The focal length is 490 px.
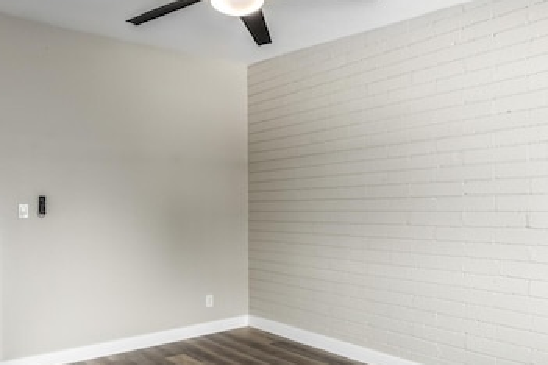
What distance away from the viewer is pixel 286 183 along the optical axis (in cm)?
488

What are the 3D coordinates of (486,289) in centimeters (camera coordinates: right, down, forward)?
(144, 73, 329)

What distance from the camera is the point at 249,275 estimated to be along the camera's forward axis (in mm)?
5270

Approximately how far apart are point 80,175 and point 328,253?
7.41 ft

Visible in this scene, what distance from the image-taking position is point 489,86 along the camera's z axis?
3.33 metres

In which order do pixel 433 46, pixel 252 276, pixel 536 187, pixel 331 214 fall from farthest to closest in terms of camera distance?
pixel 252 276 → pixel 331 214 → pixel 433 46 → pixel 536 187

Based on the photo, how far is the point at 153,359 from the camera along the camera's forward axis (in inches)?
163

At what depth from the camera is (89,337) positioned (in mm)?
4174

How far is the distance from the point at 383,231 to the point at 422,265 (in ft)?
1.43

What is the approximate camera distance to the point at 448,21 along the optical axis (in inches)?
141

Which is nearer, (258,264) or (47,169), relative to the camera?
(47,169)

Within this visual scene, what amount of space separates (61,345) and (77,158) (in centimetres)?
156

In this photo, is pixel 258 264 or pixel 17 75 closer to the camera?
pixel 17 75

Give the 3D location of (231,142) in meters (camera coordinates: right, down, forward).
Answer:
(-0.45, -0.42, 5.23)

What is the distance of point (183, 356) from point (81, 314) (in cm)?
94

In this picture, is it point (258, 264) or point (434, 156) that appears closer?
point (434, 156)

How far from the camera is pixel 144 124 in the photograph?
4553 mm

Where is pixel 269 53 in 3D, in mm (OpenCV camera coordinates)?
(-47, -1266, 4912)

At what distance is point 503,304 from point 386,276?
3.08 feet

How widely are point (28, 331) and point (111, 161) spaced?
1543 mm

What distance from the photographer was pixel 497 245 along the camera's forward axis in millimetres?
3244

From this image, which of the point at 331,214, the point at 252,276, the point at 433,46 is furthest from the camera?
the point at 252,276

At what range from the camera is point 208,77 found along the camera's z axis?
5.03m
